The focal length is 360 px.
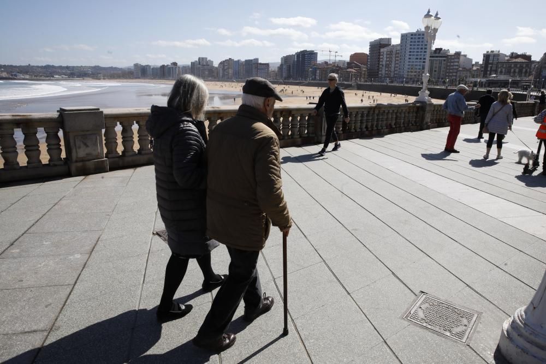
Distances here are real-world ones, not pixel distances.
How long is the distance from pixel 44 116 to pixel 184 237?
476 centimetres

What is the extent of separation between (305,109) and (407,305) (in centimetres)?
692

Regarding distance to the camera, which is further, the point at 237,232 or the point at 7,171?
the point at 7,171

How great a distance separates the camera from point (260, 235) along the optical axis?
2.18 metres

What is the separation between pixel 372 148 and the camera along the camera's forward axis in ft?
29.1

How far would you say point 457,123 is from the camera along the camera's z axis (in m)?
8.68

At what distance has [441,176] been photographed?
646 cm

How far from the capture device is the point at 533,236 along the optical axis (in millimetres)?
3979

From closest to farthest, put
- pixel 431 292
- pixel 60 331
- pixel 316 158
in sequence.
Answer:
pixel 60 331 < pixel 431 292 < pixel 316 158

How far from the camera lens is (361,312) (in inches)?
106

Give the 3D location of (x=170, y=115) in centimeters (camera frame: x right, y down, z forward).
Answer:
(-66, -42, 229)

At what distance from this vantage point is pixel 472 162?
7.73 meters

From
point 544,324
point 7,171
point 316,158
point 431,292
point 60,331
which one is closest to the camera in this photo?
point 544,324

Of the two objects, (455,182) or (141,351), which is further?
(455,182)

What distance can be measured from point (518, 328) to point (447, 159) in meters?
6.43

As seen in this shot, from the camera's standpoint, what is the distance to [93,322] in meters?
2.54

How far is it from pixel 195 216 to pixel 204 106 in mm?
762

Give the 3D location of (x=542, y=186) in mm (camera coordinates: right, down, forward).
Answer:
(4543, 74, 6031)

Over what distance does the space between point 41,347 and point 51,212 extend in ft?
8.61

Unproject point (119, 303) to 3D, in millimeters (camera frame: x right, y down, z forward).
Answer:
(-1181, 939, 2760)

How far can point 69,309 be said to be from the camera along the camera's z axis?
2.68m

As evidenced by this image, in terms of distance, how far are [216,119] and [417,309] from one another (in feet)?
19.3
